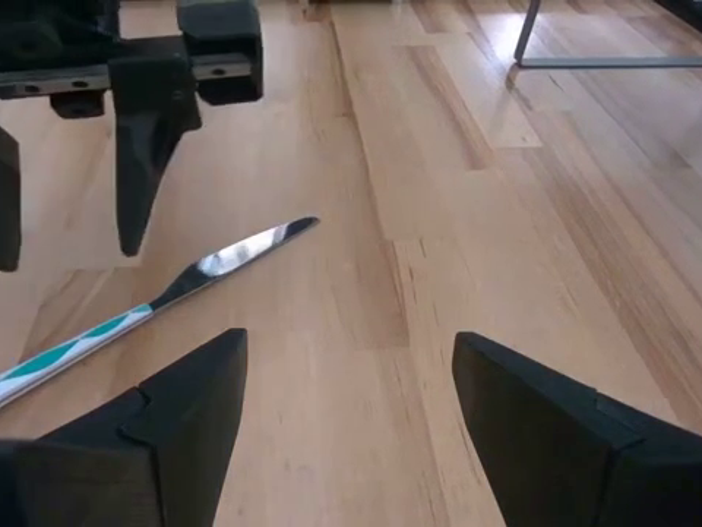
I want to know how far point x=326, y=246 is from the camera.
About 0.276 m
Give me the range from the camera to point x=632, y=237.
About 0.300 m
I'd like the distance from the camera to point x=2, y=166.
About 0.194 m
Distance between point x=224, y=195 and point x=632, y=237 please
About 0.253 m
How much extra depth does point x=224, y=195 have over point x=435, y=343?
About 0.065 m
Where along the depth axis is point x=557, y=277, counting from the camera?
About 0.272 m
